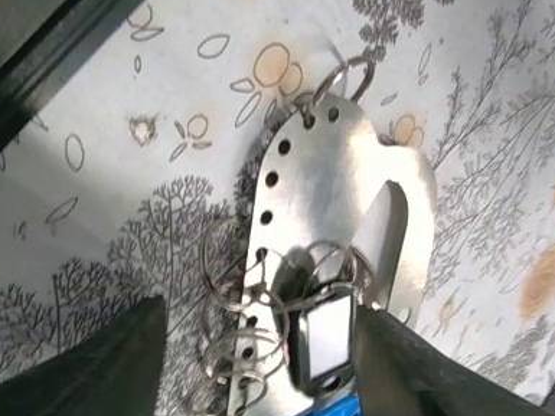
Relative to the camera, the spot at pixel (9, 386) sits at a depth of 9.1 cm.
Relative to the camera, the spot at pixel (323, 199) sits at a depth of 17.6 cm.
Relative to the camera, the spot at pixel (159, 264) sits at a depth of 14.7 cm.
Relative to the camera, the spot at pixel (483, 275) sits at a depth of 26.5 cm.
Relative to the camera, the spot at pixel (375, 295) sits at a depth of 20.9 cm.
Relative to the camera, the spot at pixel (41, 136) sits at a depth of 11.8 cm.
